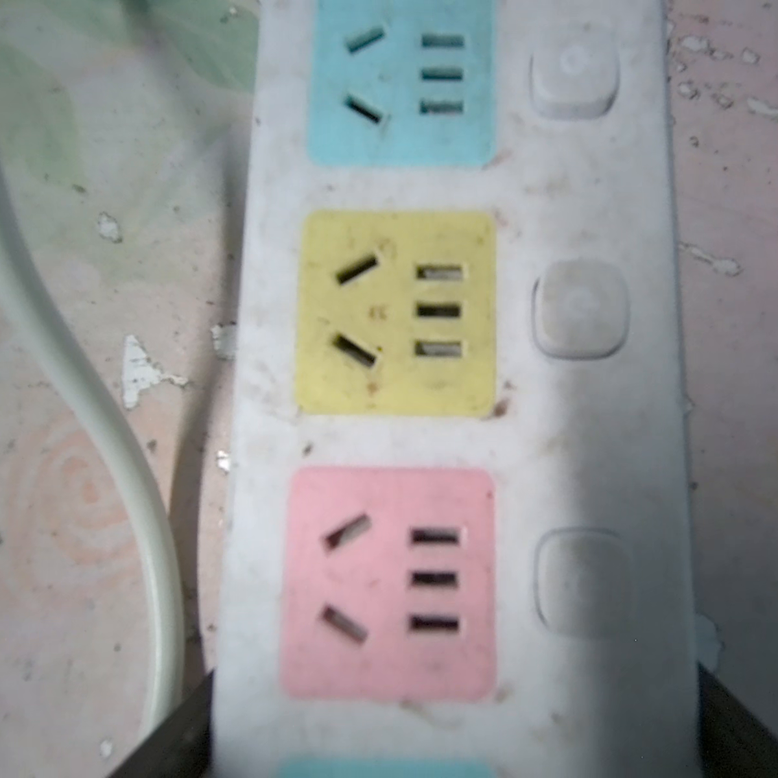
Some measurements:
- In the robot's wrist image, does the tool tip move up or down to aim at the power strip at pixel column 406, row 341?
= up
- depth of the power strip at pixel column 406, row 341
[cm] Digits only.
= 6.6
